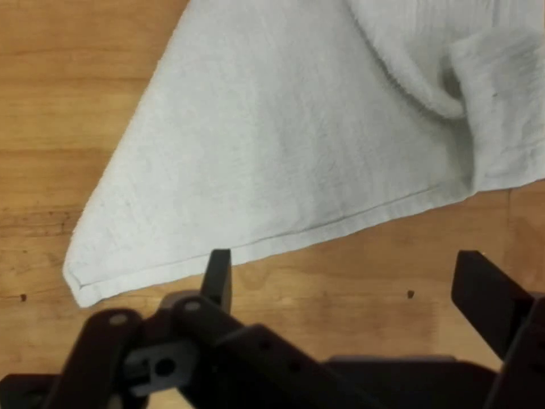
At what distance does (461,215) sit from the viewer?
0.293m

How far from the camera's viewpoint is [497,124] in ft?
0.869

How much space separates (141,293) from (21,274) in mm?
96

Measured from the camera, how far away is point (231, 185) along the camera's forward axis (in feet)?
0.953

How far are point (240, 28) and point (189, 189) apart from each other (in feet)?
0.368

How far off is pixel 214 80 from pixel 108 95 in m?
0.076

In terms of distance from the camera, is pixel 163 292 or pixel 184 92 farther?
pixel 163 292

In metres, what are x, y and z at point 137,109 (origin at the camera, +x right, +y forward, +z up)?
(-0.091, 0.279, 0.064)

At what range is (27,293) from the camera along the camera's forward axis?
0.326 metres

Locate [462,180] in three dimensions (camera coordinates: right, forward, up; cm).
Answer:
(12.8, 28.2, 1.6)

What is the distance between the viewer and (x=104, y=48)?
0.913 feet

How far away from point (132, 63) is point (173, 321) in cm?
22.2

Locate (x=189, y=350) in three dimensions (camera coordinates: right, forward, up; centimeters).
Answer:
(-2.2, 11.0, -3.9)

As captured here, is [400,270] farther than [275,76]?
Yes

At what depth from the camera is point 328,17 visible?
0.266m

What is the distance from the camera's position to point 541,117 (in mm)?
264

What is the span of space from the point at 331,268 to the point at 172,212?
12.3 cm

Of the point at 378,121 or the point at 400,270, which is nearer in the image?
the point at 378,121

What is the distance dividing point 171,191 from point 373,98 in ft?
0.493

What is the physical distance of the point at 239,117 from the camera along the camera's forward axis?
0.281 metres

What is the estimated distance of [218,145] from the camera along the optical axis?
28.4 cm
